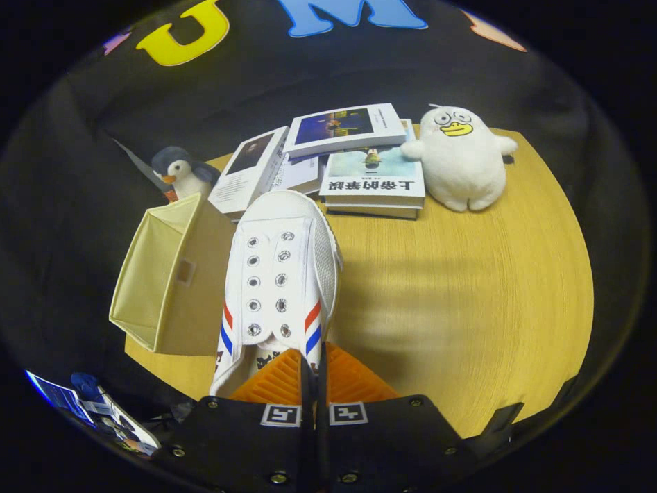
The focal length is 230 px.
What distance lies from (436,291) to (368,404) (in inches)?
11.06

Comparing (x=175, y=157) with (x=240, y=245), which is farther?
(x=175, y=157)

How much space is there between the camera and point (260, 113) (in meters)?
0.586

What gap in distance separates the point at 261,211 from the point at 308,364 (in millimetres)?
121

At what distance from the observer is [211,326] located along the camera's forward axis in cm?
31.9

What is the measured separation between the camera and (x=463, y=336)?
0.261 m

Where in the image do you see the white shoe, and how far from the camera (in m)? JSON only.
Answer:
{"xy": [280, 273], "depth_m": 0.136}

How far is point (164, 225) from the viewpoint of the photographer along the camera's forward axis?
1.342 ft

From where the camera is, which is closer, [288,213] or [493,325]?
[288,213]

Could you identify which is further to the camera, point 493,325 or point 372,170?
point 372,170

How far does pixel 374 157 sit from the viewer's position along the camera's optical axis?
37.2 centimetres

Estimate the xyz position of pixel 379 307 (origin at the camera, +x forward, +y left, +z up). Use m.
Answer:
(0.320, -0.077, -0.102)

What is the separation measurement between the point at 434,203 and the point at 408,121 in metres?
0.213

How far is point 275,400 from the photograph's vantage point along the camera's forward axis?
75 mm

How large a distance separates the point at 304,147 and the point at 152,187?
3.165 feet

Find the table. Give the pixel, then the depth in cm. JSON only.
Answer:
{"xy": [474, 308], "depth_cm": 27.5}

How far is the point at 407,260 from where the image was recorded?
1.127ft

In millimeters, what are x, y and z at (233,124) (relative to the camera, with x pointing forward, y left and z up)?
(627, 316, 485)

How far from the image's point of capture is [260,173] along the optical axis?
1.374ft
